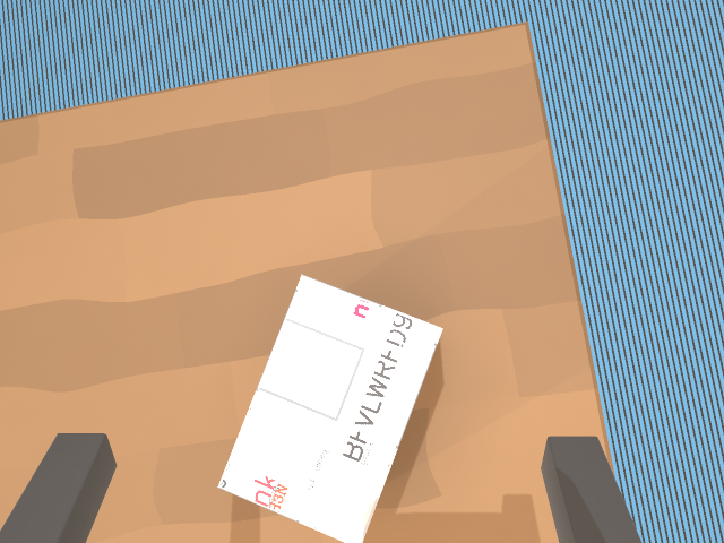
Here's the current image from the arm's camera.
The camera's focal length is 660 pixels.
**Question:** how far away is the box at (330, 410) from the camera in this shot
Report lengths in cm. Digits only.
**Answer:** 18.2

**Question:** camera to the spot at pixel (445, 415) distance pls
Report lengths in cm. Digits only.
**Answer:** 25.4

**Question:** Checking: how far is the spot at pixel (560, 134) from my camera right now? Report lengths in cm. Digits only.
**Answer:** 106.1

**Question:** Which sits further from the lens, the spot at pixel (336, 348) or the spot at pixel (40, 165)?
**Answer:** spot at pixel (40, 165)

**Question:** Looking from the camera, how much further away is the spot at pixel (621, 74) than the spot at pixel (1, 347)? Report lengths in cm. Digits only.
**Answer:** 78.6

**Question:** camera to the spot at pixel (635, 69) distance pls
Report lengths in cm. Digits only.
**Answer:** 105.9

